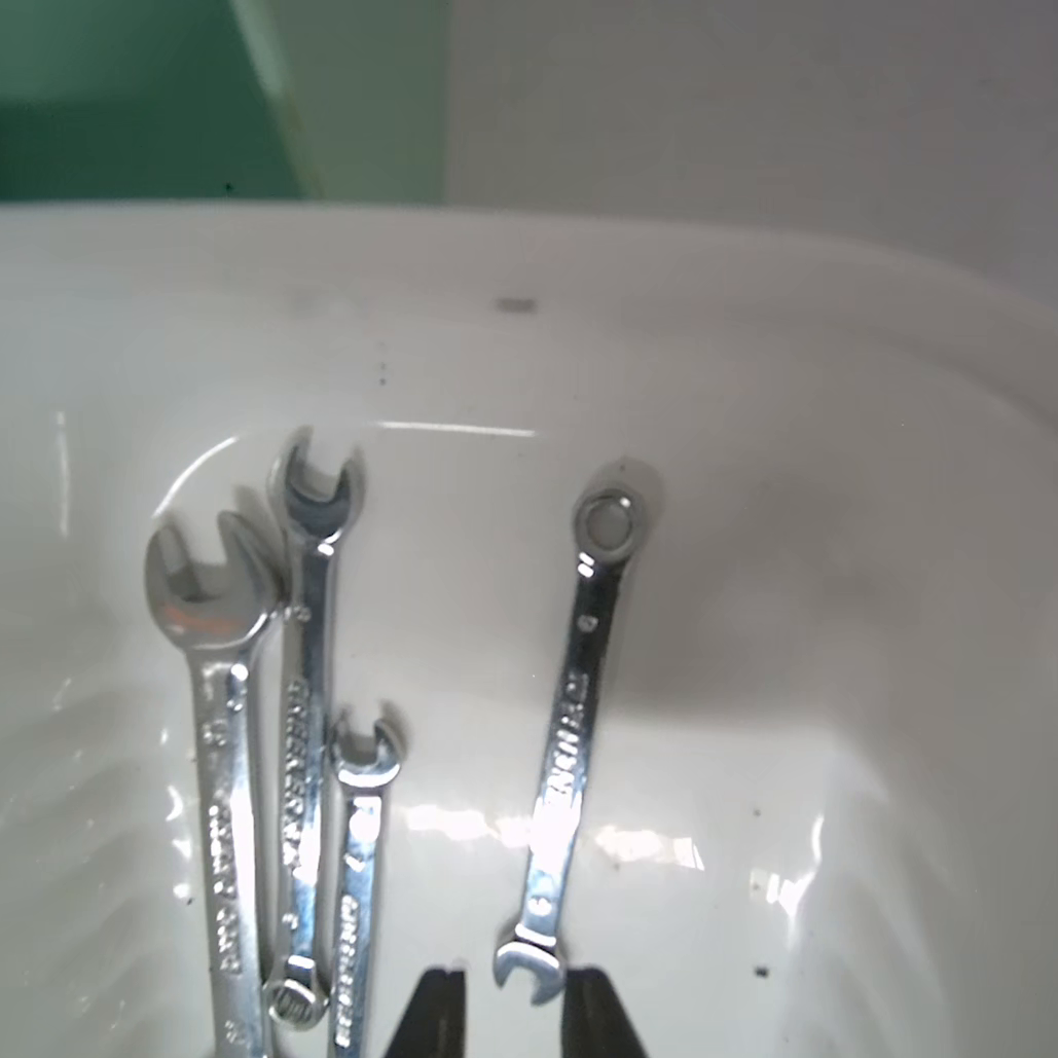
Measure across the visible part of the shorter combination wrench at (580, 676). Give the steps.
Actual size ≈ 9.5 cm
Endpoints: (528, 971), (614, 488)
Apparent size = √((614 - 528)² + (971 - 488)²) = 491 px
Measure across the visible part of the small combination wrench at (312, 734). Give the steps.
Actual size ≈ 11.3 cm
Endpoints: (310, 1025), (315, 495)
Apparent size = √((315 - 310)² + (1025 - 495)²) = 530 px
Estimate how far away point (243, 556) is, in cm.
12.7
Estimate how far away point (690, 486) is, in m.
0.114
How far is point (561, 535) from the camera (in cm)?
12.0
